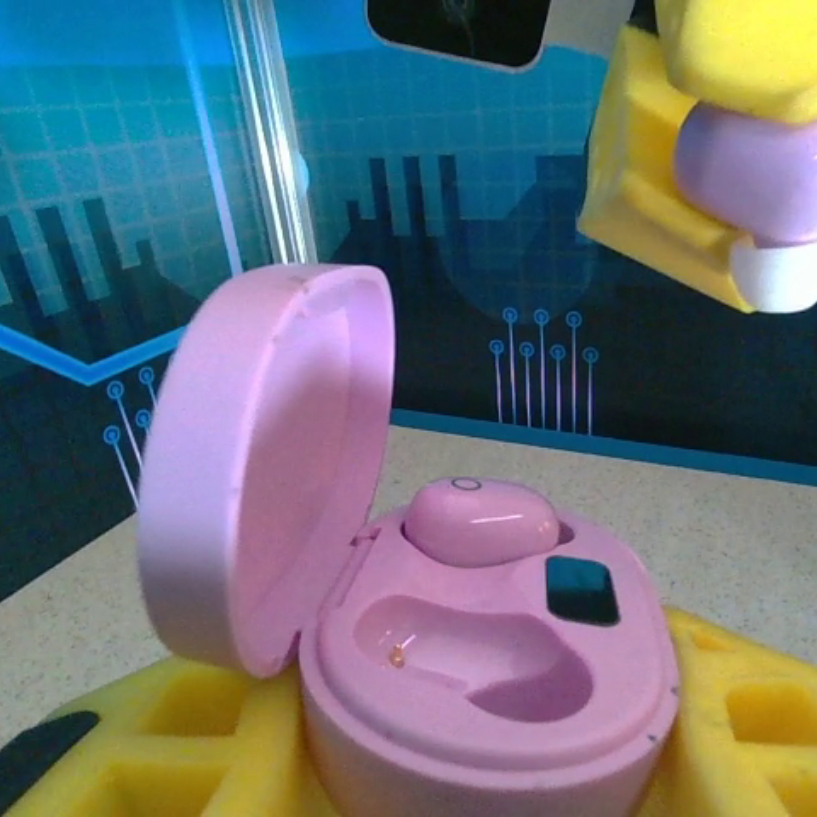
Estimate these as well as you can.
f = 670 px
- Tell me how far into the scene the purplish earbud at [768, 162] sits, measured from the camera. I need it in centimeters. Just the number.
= 6.9
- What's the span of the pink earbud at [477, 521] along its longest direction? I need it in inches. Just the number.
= 0.8
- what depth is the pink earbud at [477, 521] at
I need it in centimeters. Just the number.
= 8.4
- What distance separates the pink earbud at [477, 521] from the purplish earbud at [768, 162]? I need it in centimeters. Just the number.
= 5.3
